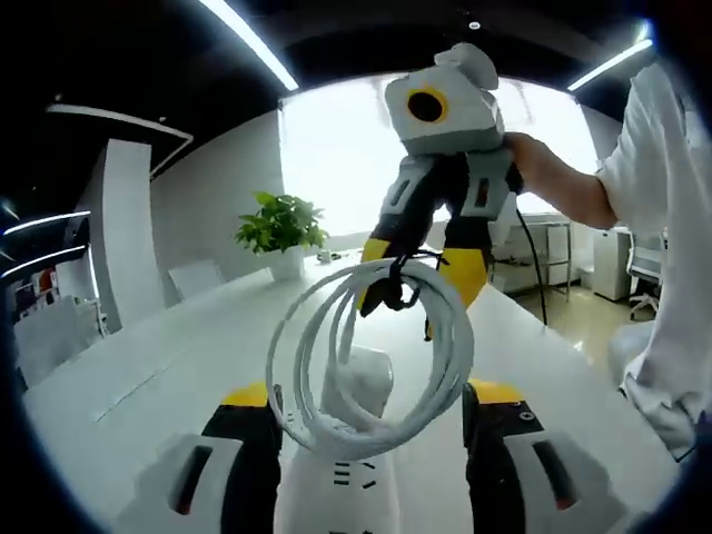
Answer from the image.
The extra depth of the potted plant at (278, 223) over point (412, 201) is 64 centimetres.
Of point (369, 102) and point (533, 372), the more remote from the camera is point (369, 102).
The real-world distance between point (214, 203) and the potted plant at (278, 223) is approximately 225 centimetres.
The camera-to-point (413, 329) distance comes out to 32 centimetres.
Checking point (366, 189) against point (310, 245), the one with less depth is point (310, 245).
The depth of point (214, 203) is 229 centimetres.
